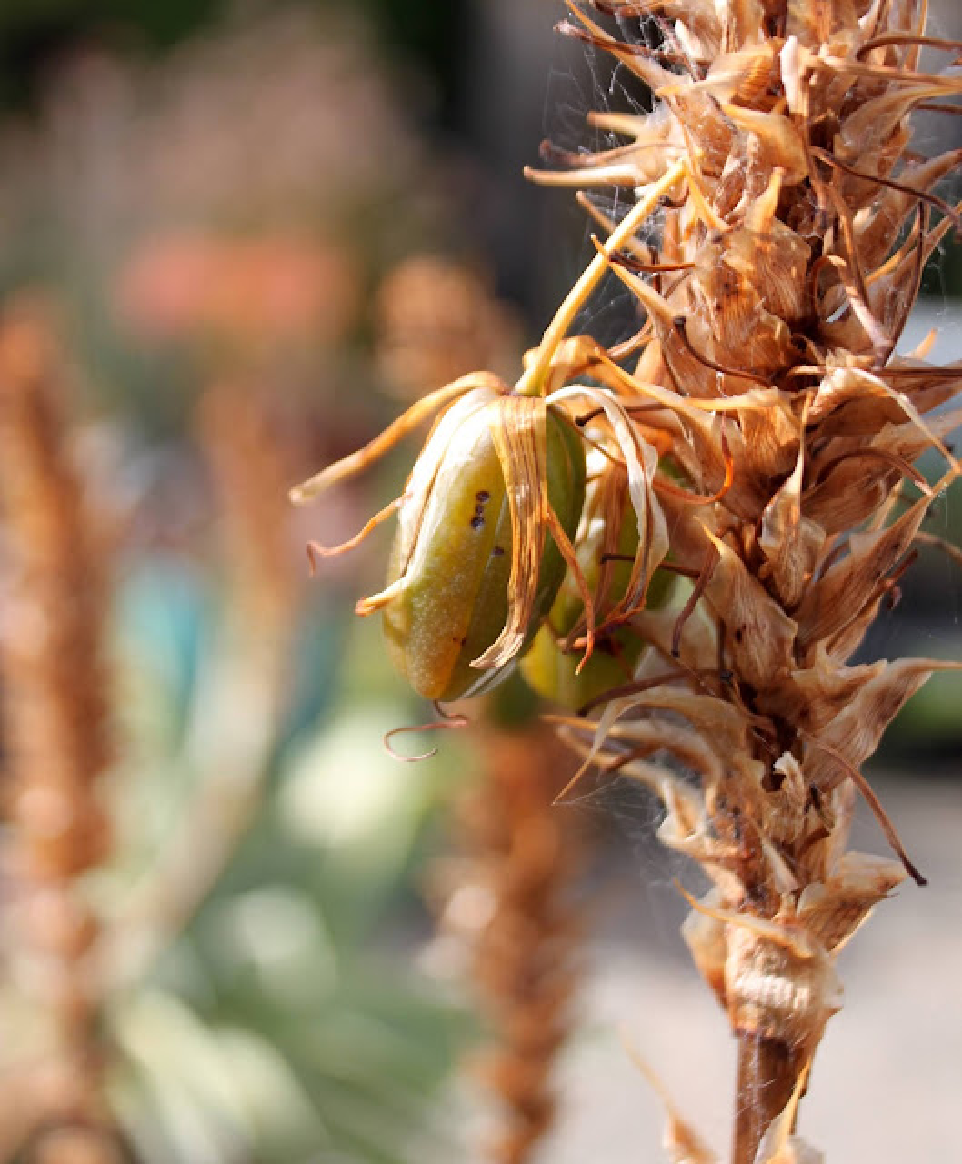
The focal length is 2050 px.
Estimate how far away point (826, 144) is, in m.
0.143
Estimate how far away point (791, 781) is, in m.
0.145
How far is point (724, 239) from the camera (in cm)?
14.2
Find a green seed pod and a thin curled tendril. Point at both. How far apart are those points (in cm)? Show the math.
Green seed pod: at (479, 542), depth ≈ 14.9 cm
Thin curled tendril: at (417, 728), depth ≈ 15.5 cm
Offset in the image plane ≈ 1.5 cm
Depth offset = 15.5 - 14.9 = 0.6 cm
Total distance = √(offset in the image plane² + depth offset²) = √(1.5² + 0.6²) = 1.6 cm
